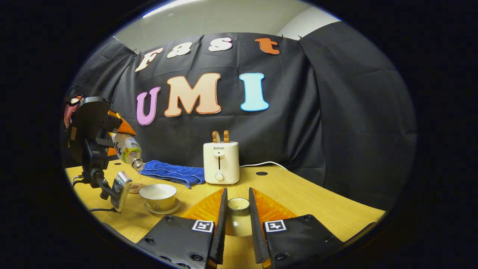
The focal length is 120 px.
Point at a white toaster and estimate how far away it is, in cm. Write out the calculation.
Location: (221, 162)
Edge pixels: (203, 164), (238, 162)
Apparent size = sqrt((238 - 203)^2 + (164 - 162)^2) = 35 px
Actual size: about 13.2 cm
Distance from the camera = focal length * actual size / apparent size = 120 * 13.2 / 35 = 45.3 cm
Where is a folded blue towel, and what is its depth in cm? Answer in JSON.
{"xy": [172, 173], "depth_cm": 44.1}
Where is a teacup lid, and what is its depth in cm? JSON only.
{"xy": [238, 220], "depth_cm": 8.6}
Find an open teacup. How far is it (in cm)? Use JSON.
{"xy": [159, 194], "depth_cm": 20.8}
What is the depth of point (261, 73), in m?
0.76
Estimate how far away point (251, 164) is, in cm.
73.7
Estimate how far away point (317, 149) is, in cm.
65.7
